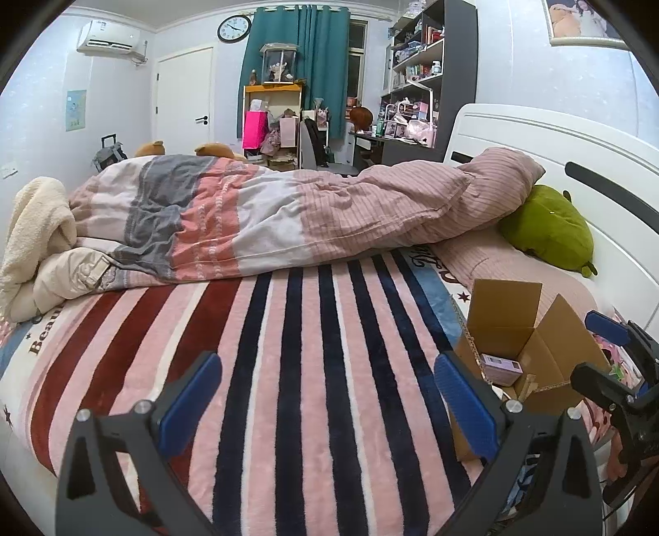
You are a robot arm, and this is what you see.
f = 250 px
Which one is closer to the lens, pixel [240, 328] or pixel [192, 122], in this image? pixel [240, 328]
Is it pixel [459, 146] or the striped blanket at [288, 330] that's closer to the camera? the striped blanket at [288, 330]
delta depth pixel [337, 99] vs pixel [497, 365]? 1938 mm
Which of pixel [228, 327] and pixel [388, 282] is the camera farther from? pixel [388, 282]
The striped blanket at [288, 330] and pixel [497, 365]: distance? 346 mm
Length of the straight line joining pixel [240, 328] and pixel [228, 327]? 23 mm
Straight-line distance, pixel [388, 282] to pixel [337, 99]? 2565 mm
